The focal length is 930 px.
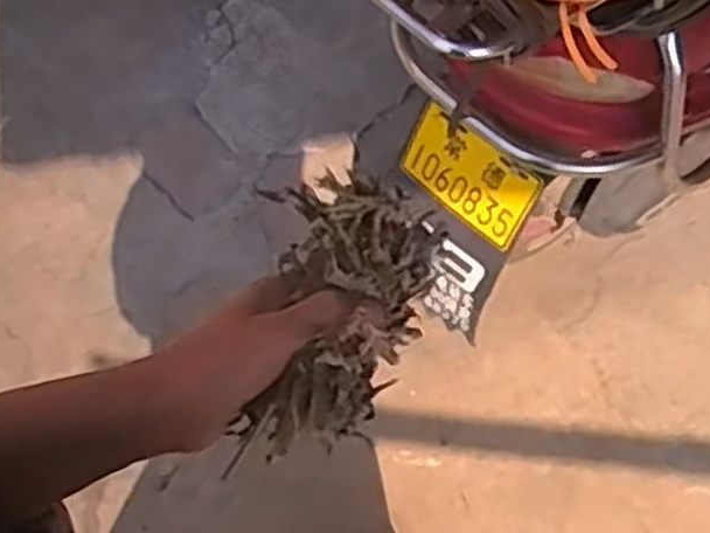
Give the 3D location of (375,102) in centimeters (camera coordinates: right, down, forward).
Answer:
(3.7, -29.7, 168.2)

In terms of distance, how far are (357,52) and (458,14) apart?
31.81 inches

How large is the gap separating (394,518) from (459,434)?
0.173m

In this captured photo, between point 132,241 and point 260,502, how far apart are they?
1.534 feet

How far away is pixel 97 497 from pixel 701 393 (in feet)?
3.128

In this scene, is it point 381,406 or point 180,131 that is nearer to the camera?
point 381,406

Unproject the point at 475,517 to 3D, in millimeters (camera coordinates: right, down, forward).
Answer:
(180, 374, 1381)

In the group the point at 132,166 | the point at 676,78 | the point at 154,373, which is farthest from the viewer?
the point at 132,166

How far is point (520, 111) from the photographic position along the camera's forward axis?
3.574 feet

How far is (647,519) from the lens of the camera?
54.18 inches

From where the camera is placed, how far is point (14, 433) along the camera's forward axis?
0.452m

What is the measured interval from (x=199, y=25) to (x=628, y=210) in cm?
89.3

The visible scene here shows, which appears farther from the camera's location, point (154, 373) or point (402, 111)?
point (402, 111)

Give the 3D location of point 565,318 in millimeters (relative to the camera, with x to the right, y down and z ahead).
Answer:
(349, 86, 1527)

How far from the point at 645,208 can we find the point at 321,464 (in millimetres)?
605

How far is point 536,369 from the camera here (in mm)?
1492

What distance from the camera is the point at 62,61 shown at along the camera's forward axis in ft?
5.974

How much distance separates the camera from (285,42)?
1730 millimetres

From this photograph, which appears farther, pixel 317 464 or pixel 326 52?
pixel 326 52

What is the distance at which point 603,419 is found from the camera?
4.740 ft

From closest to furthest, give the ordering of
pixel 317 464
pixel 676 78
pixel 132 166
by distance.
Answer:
pixel 676 78 < pixel 317 464 < pixel 132 166

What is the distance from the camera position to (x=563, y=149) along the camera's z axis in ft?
3.661

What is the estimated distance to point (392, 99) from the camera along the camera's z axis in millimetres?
1671
